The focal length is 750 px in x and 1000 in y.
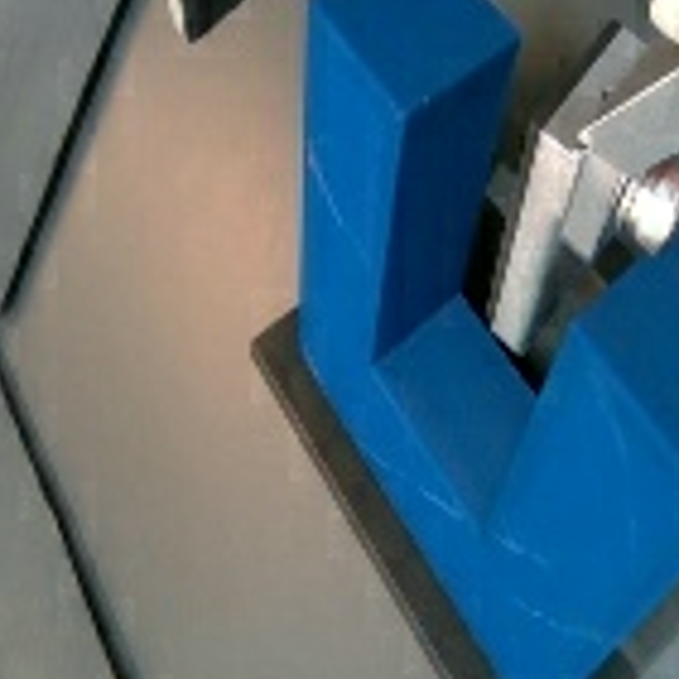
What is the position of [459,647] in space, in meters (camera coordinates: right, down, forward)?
(0.031, 0.059, 0.195)

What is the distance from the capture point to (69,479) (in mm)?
347

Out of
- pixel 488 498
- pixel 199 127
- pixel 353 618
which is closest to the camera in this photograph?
pixel 488 498

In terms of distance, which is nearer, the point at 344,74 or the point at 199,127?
the point at 344,74

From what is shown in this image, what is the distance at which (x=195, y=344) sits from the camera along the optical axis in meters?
0.297

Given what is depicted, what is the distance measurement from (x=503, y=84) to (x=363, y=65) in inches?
1.18

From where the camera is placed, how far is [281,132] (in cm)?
26.9

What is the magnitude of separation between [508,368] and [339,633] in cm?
10.7

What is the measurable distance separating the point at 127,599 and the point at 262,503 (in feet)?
0.284

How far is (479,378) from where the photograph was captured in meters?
0.186

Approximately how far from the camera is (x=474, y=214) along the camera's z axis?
17.4 centimetres

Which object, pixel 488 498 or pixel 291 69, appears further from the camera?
pixel 291 69

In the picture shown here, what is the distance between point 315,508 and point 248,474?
32mm

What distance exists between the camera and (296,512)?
26.8 centimetres

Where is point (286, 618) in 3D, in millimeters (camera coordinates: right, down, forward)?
(-19, 75, 272)

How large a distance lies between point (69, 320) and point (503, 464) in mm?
236

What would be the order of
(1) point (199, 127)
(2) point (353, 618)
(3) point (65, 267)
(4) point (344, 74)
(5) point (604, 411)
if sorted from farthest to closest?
(3) point (65, 267), (1) point (199, 127), (2) point (353, 618), (4) point (344, 74), (5) point (604, 411)

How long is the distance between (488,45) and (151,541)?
0.228m

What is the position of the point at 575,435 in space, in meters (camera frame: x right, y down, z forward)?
(0.039, 0.012, 0.126)

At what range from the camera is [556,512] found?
140 millimetres

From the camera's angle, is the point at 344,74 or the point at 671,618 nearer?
the point at 344,74

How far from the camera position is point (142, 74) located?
313 mm

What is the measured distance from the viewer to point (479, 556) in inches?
6.91
